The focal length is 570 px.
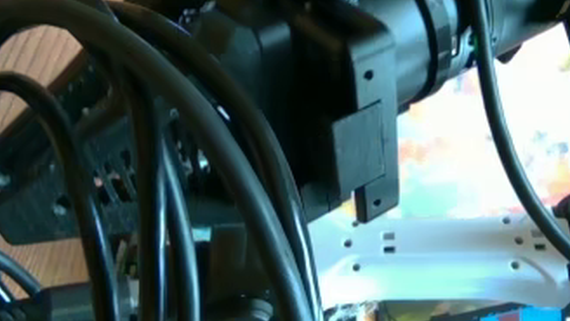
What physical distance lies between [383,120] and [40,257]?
1.097ft

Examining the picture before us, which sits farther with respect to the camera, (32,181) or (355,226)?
(355,226)

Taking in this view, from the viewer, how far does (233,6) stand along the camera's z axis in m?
0.149

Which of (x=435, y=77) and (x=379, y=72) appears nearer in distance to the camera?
(x=379, y=72)

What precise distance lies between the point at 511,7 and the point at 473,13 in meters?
0.019

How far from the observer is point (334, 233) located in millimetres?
391

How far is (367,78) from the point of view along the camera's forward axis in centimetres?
13.8

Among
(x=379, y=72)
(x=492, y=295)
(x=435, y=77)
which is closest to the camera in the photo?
(x=379, y=72)

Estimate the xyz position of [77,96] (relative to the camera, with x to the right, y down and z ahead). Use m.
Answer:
(-0.057, -0.018, 0.159)

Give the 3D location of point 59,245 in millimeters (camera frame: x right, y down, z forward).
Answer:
(-165, 63, 429)

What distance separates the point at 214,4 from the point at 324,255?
257 millimetres

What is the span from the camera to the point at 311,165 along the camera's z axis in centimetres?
15.7

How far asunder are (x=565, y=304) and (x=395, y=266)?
117mm

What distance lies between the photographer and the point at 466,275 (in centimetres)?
37.7

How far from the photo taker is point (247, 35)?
0.459ft

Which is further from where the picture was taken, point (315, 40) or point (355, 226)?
point (355, 226)

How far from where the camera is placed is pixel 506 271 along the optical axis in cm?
37.5

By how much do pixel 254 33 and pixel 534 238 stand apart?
1.038ft

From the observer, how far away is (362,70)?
0.135 metres

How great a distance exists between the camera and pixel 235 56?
13.8 cm

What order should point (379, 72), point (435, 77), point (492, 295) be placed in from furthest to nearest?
point (492, 295) → point (435, 77) → point (379, 72)

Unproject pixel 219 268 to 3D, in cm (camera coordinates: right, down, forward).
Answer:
(-4.4, 7.4, 39.7)

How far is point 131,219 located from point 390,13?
0.313 ft
